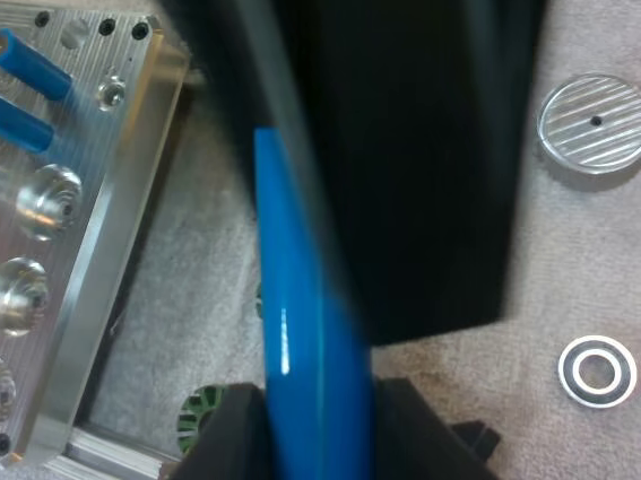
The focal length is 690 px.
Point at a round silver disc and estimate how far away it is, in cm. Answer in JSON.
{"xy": [589, 119], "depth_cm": 30.4}
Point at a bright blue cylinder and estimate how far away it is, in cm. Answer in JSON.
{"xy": [320, 394], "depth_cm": 8.8}
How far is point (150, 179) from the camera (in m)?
0.381
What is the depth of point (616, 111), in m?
0.301
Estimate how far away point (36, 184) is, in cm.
36.3
